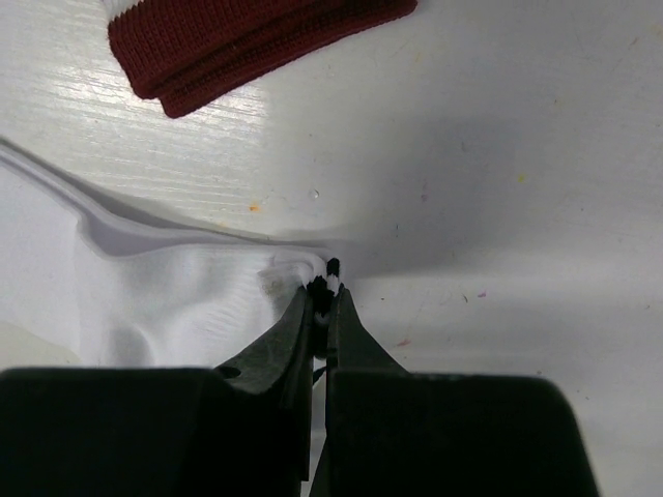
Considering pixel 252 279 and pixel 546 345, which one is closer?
pixel 252 279

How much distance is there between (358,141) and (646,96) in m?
0.084

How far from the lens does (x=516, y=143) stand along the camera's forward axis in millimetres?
125

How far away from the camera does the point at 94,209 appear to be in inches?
5.40

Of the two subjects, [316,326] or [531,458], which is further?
[316,326]

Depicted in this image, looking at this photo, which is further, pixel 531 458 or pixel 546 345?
pixel 546 345

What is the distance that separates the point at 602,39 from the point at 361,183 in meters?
0.077

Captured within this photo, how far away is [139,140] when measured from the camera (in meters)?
0.123

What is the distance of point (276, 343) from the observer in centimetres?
9.3

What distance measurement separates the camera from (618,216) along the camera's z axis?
0.468 feet

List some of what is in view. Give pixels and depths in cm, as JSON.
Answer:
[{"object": "maroon cuff", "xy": [239, 41], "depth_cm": 9.1}]

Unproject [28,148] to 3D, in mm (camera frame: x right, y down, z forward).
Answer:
(-96, -30, 124)

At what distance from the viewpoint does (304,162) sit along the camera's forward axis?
12.8 cm

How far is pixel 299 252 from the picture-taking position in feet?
0.493

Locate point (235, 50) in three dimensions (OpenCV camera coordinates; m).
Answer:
(-0.024, -0.044, 0.092)

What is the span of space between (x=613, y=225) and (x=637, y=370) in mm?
101

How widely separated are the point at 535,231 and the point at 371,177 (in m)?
0.064

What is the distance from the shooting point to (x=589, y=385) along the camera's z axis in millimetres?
207
